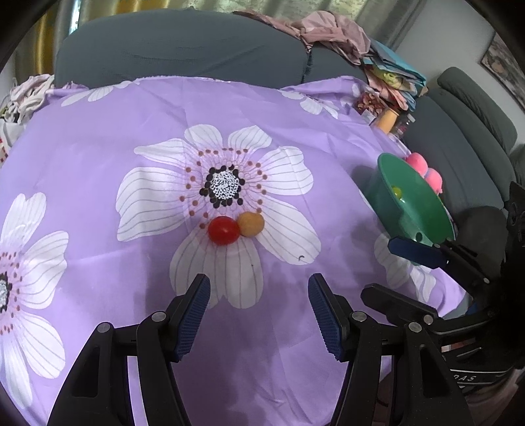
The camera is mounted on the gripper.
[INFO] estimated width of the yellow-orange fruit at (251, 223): 1 inch
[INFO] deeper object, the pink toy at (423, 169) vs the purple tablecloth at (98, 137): the pink toy
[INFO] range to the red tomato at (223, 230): 7 inches
